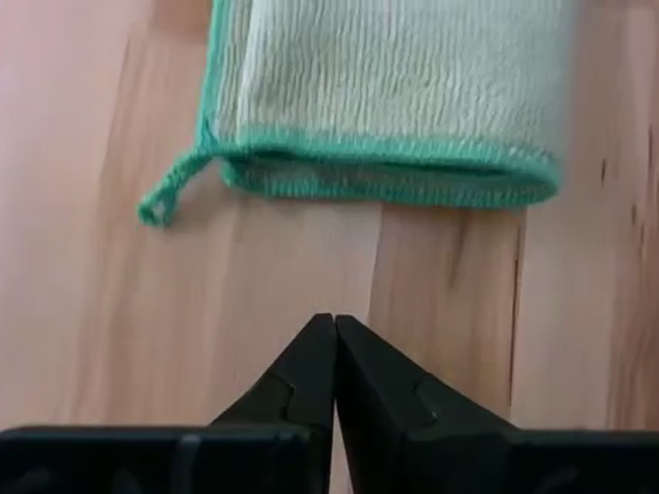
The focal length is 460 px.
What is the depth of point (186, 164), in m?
0.122
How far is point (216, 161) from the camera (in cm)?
13.3
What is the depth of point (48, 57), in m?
0.138
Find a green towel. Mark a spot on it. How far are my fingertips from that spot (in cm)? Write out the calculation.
Where the fingertips would meet: pixel (342, 338), depth ≈ 11.0 cm
Green towel: pixel (383, 99), depth ≈ 11.1 cm
Ahead = object depth - fingertip depth = 11.1 - 11.0 = 0.1 cm
Right of the fingertips ≈ 1.0 cm
Down from the fingertips ≈ -5.8 cm
Straight-line distance = sqrt(ahead^2 + right^2 + down^2) = sqrt(0.1^2 + 1.0^2 + (-5.8)^2) = 5.9 cm
